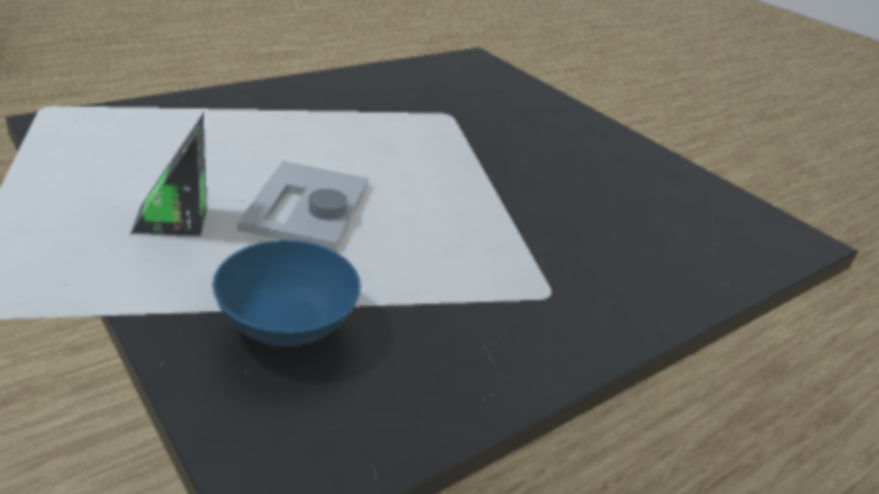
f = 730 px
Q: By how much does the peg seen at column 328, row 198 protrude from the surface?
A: About 1.5 cm.
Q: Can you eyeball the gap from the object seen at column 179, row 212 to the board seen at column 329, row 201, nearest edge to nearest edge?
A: About 3.7 cm.
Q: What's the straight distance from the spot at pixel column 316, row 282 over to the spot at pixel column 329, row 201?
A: About 13.4 cm.
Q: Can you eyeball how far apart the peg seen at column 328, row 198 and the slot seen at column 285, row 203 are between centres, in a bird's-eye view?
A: About 4.9 cm.
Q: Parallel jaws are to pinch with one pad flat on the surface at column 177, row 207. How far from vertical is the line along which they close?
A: About 90°.
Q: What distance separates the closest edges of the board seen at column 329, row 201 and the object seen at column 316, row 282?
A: About 6.3 cm.
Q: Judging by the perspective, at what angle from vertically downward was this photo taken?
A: About 55°.
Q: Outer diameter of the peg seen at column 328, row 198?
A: About 4.4 cm.
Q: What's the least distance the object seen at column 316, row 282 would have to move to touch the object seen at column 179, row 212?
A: About 9.5 cm.
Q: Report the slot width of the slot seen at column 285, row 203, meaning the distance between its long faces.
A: About 2.5 cm.
